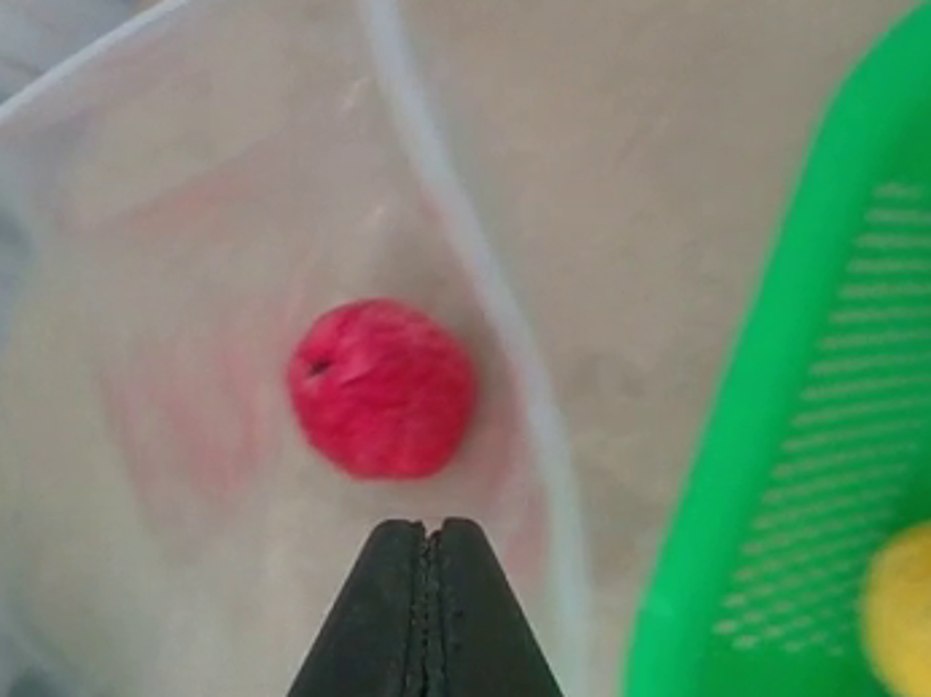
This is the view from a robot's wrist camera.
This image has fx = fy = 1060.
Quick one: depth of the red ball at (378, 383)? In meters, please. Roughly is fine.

0.40

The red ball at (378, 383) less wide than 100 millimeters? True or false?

true

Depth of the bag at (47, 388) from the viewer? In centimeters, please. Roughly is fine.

61

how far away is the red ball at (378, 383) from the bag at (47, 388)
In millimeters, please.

290

